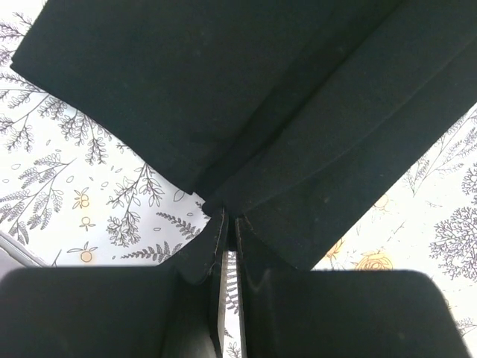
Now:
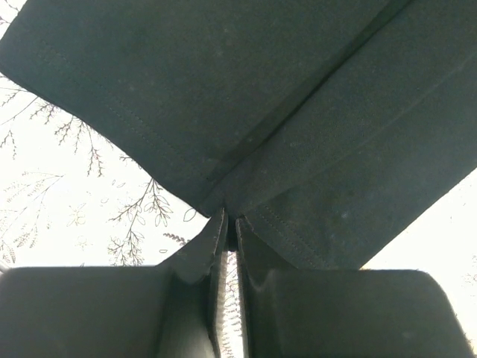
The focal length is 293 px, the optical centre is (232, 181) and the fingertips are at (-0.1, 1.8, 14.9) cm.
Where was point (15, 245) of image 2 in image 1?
[28, 227]
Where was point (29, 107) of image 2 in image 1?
[40, 105]
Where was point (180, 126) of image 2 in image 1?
[167, 116]
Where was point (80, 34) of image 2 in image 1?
[81, 41]
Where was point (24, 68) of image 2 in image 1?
[38, 71]
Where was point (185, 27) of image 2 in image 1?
[167, 32]
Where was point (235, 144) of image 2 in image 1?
[214, 129]
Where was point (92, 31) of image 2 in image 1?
[90, 39]
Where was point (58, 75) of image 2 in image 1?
[64, 76]
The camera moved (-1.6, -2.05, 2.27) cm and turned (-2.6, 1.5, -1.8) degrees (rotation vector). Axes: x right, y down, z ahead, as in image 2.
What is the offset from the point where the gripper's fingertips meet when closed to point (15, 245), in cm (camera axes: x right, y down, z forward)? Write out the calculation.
Same point in image 1: (28, 227)
Lens distortion: small
Corrected for the turn = (28, 227) rotated by (2.6, -1.5, 1.8) degrees = (16, 208)
Shift in y = 208 − 245 = -37 px
Pixels from centre = 208 − 181 = 27 px
Depth = (focal length × move down − pixels from centre × move ahead) ÷ shift = (293 × (-2.05) − 27 × 2.27) ÷ (-37) = (-600.65 − 61.29) ÷ (-37) = -661.94 ÷ (-37) = 17.9 cm
Right of the camera ≈ -13.5 cm
Down from the camera ≈ 3.9 cm
Offset = (right, down, depth) − fingertips = (-13.5, 3.9, 17.9) − (-0.1, 1.8, 14.9) = (-13.4, 2.1, 3.0) cm
Between the fingers? no
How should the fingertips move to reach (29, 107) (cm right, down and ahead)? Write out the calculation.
Same point in image 1: (40, 105)
Lens distortion: small
Corrected for the turn = (40, 105) rotated by (2.6, -1.5, 1.8) degrees = (29, 83)
Shift in y = 83 − 107 = -24 px
Pixels from centre = 83 − 181 = -98 px
Depth = (focal length × move down − pixels from centre × move ahead) ÷ shift = (293 × (-2.05) − (-98) × 2.27) ÷ (-24) = (-600.65 − (-222.46)) ÷ (-24) = -378.19 ÷ (-24) = 15.8 cm
Right of the camera ≈ -11.1 cm
Down from the camera ≈ -4.1 cm
Offset = (right, down, depth) − fingertips = (-11.1, -4.1, 15.8) − (-0.1, 1.8, 14.9) = (-11.0, -5.9, 0.9) cm
Between the fingers? no
